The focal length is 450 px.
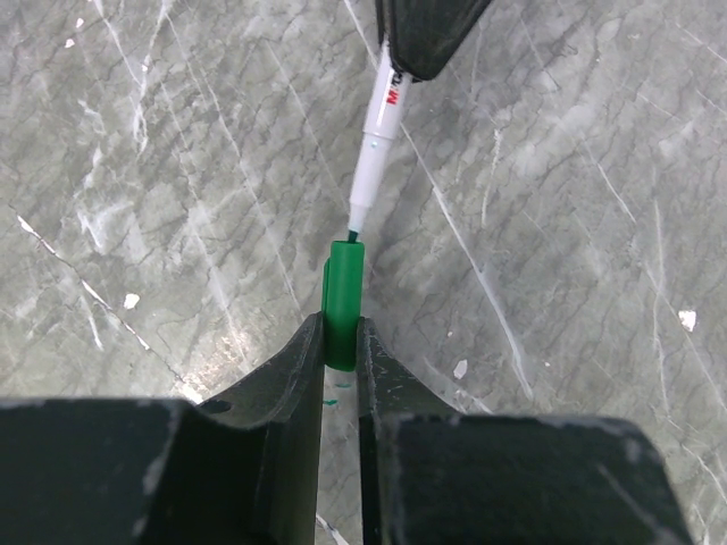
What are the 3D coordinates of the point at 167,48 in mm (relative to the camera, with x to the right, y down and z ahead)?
(-89, -104, 201)

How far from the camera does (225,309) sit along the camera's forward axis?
18.8 centimetres

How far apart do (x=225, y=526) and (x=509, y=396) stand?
0.528 feet

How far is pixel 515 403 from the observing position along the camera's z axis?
0.190 m

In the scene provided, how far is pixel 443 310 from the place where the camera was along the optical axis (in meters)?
0.193

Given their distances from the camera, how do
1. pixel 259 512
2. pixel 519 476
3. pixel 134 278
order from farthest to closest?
pixel 134 278, pixel 259 512, pixel 519 476

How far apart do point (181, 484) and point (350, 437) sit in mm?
154

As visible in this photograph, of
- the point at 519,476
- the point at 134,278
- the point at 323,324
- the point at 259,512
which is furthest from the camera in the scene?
the point at 134,278

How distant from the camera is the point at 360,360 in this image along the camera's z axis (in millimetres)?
107

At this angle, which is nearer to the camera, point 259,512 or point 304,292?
point 259,512

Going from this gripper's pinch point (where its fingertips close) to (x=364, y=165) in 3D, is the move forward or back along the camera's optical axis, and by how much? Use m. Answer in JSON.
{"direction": "back", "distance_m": 0.018}

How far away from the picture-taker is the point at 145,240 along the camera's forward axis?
7.48 inches

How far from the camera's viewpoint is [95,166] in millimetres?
193

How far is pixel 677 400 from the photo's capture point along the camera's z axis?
0.194 m

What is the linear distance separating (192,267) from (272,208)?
0.139 feet

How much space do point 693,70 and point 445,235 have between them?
0.150m

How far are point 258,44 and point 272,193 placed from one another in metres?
0.071

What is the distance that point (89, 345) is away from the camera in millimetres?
183

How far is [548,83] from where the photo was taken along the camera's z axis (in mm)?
209

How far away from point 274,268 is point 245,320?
25 mm

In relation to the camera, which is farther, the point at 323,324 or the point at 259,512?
the point at 323,324

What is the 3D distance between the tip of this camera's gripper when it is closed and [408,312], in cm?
5.0

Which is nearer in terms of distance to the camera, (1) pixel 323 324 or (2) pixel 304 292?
(1) pixel 323 324

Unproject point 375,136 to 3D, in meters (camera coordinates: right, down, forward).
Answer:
(0.004, -0.040, 0.127)

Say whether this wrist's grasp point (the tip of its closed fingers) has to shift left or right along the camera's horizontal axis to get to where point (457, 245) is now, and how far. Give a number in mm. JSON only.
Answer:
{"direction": "right", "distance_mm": 48}

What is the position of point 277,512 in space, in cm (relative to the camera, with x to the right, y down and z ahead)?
(-1.3, 3.6, 6.8)

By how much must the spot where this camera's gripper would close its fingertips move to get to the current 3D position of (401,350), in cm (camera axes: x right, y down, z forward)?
(2.3, 1.4, 4.1)
